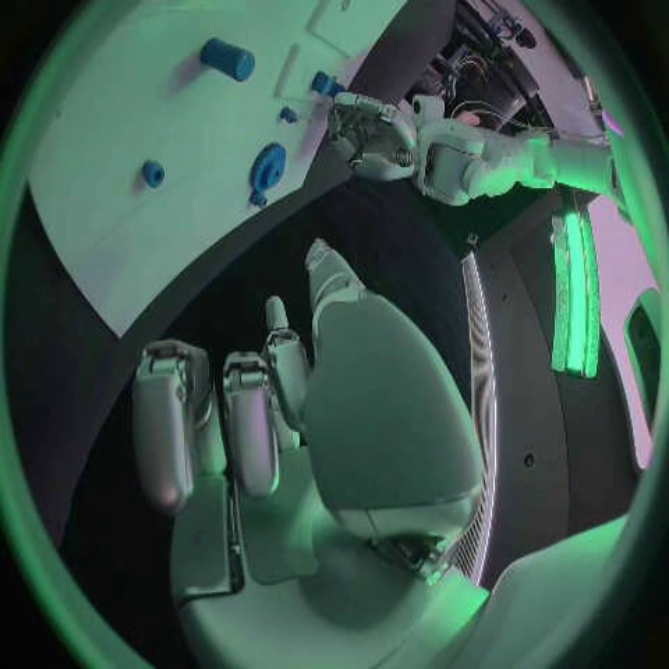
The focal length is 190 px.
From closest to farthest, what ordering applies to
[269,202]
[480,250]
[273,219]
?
[269,202] < [273,219] < [480,250]

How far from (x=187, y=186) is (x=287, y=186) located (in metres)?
0.228

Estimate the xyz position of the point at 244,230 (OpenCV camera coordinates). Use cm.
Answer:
(-15.6, -15.4, 31.0)

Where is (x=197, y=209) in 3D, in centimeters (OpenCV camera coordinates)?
(-14.3, -10.8, 15.8)

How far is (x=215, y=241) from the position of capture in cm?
24.7

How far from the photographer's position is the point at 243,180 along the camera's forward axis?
0.196 m

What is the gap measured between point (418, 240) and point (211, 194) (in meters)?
1.919

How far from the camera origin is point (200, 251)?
0.687 ft

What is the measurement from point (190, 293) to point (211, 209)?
0.135 m

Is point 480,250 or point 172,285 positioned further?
point 480,250

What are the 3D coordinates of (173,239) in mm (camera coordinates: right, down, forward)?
(-165, -81, 150)

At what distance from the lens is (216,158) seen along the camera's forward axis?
0.439ft

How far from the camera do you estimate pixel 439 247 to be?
199.3cm

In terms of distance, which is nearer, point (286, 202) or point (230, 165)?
point (230, 165)

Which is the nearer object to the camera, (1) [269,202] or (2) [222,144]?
(2) [222,144]

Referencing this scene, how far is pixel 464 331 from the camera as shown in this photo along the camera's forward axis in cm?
163.4

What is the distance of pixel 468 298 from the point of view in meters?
1.964

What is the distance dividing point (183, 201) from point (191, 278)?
134 millimetres

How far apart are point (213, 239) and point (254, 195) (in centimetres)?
7.6

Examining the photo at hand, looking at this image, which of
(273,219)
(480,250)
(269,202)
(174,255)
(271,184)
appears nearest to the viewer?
(174,255)

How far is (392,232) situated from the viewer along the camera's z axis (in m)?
1.412

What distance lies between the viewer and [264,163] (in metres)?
0.193

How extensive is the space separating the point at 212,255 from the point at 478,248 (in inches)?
128.26
